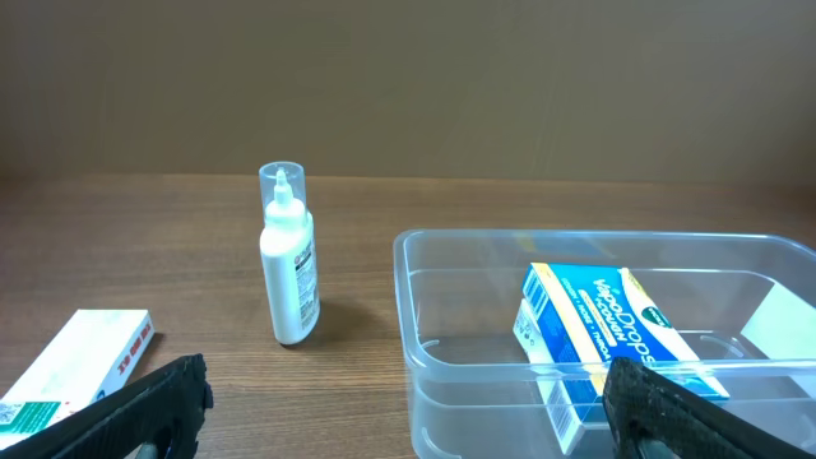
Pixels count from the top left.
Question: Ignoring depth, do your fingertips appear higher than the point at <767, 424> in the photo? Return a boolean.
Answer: true

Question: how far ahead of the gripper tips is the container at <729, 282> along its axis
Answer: 21.2 centimeters

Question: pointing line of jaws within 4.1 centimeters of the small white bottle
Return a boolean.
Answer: false

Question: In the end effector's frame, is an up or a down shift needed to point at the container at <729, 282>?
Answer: down

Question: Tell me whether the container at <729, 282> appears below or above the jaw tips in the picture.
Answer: above

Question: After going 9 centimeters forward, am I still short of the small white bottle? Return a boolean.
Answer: true

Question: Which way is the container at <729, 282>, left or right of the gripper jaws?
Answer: right

